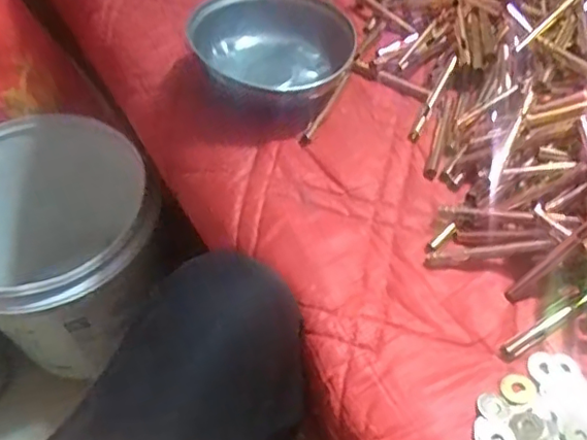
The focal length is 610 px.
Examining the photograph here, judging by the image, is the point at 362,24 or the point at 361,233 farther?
the point at 362,24

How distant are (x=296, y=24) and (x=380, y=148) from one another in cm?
15.9

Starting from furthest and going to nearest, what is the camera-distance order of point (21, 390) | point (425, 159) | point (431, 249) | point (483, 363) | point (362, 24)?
point (21, 390) > point (362, 24) > point (425, 159) > point (431, 249) > point (483, 363)

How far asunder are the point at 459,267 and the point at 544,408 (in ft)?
0.366

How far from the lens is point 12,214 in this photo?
99.4 cm

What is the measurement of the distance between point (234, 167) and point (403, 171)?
138 millimetres

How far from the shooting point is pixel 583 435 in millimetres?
364

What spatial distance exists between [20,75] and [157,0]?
1.406 feet

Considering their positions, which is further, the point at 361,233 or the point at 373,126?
the point at 373,126

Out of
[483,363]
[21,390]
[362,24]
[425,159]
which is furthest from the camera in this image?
[21,390]

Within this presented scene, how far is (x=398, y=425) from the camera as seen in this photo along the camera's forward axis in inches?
14.65

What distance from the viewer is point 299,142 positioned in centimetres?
50.5

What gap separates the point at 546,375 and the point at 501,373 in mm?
28

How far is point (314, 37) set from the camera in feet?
1.882

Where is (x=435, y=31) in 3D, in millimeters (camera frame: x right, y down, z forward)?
(130, -172, 561)

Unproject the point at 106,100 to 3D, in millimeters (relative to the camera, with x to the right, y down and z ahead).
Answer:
(-322, -206, 1075)

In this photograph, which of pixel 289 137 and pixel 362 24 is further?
pixel 362 24

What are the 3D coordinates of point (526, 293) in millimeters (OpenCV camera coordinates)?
(163, 51, 424)

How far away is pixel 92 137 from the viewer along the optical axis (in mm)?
862

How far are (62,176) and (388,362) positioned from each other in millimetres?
684

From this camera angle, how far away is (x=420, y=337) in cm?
40.7

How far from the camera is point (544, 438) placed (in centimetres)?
35.8

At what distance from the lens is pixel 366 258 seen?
0.449 m
